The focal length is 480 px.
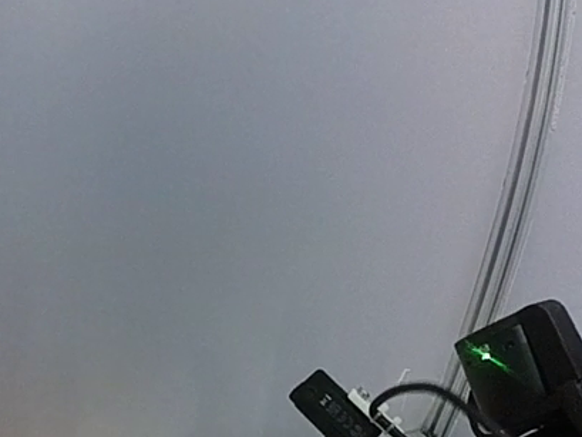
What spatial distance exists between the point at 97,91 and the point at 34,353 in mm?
209

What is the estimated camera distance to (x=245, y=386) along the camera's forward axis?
44.9cm

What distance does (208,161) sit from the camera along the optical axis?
375mm

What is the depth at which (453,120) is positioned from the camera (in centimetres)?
50.7

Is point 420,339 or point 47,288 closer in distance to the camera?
point 47,288

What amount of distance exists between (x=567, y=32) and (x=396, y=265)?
39.1cm

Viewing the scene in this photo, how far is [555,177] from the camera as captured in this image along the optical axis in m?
0.550

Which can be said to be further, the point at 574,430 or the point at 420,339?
the point at 420,339

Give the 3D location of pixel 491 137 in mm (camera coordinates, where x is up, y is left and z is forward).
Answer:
(102, -245, 550)

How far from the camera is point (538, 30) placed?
1.792 feet

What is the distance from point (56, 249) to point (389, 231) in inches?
12.73

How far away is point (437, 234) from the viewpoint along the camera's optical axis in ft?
1.762

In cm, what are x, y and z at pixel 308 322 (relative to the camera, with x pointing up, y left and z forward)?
(-10.2, -1.7, 46.8)

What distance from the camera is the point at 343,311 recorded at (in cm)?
48.9

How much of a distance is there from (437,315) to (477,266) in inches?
3.36

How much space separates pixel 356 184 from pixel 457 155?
5.83 inches

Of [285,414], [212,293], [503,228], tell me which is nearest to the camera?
[212,293]

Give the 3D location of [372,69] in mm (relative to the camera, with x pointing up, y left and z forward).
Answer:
(141, -77, 436)

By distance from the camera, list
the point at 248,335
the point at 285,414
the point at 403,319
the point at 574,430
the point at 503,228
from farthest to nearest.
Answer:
the point at 503,228
the point at 403,319
the point at 285,414
the point at 248,335
the point at 574,430

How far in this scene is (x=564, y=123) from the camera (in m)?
0.542

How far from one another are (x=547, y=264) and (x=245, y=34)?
450mm

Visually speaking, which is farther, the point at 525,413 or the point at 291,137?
the point at 291,137

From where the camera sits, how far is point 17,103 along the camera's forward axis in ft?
0.949
